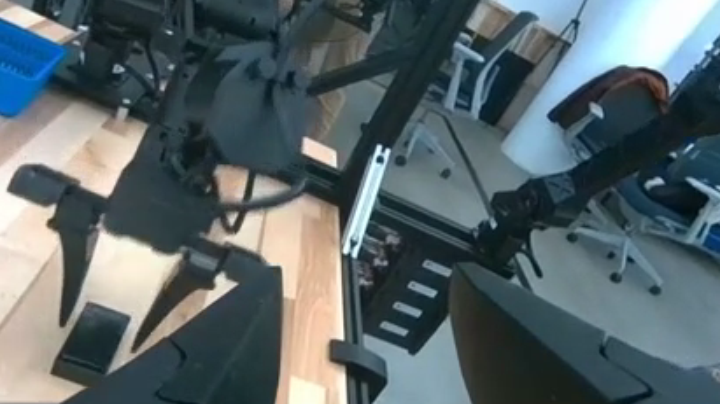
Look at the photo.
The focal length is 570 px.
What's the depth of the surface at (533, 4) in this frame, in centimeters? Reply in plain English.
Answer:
The range from the camera to the surface at (533, 4) is 501.0 centimeters.
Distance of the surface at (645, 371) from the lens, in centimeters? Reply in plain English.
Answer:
The surface at (645, 371) has a depth from the camera of 6.7 centimeters.
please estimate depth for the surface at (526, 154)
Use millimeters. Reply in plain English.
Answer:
The z-distance from the camera to the surface at (526, 154) is 5135 millimeters.
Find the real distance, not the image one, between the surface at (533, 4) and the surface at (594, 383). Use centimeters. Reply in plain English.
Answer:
The Euclidean distance from the surface at (533, 4) to the surface at (594, 383) measures 545.1 centimeters.
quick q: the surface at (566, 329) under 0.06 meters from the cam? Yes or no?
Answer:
no
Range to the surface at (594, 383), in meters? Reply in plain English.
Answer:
In this image, the depth of the surface at (594, 383) is roughly 0.064 meters.
